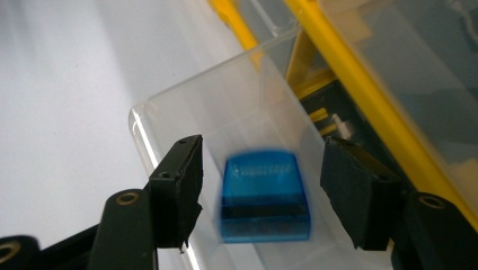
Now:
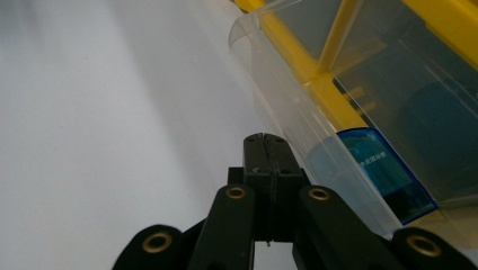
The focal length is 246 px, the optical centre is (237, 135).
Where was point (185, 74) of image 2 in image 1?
[166, 83]
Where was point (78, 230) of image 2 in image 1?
[65, 221]
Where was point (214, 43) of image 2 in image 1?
[195, 53]
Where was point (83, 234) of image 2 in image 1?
[70, 226]
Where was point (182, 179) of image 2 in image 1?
hidden
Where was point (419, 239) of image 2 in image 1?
on the gripper
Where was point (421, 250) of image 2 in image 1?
on the gripper
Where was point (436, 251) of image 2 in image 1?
on the gripper
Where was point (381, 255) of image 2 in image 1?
on the gripper
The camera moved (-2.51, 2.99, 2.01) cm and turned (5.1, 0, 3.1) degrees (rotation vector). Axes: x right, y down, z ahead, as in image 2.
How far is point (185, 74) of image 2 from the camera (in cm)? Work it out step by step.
Same point in image 1: (166, 83)
Lens distortion: small
Corrected for the turn = (166, 83) rotated by (-5.1, 0, -3.1) degrees = (165, 109)
Disparity in y = 109 - 74 = 35 px
Pixels from centre = 109 - 135 = -26 px
Depth = (focal length × move down - pixels from centre × move ahead) / disparity = (246 × 2.99 - (-26) × 2.01) / 35 = (735.54 - (-52.26)) / 35 = 787.8 / 35 = 22.5 cm
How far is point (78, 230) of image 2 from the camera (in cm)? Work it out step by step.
Same point in image 1: (65, 221)
Lens distortion: small
Corrected for the turn = (65, 221) rotated by (-5.1, 0, -3.1) degrees = (64, 256)
Disparity in y = 256 - 230 = 26 px
Pixels from centre = 256 - 135 = 121 px
Depth = (focal length × move down - pixels from centre × move ahead) / disparity = (246 × 2.99 - 121 × 2.01) / 26 = (735.54 - 243.21) / 26 = 492.33 / 26 = 18.9 cm
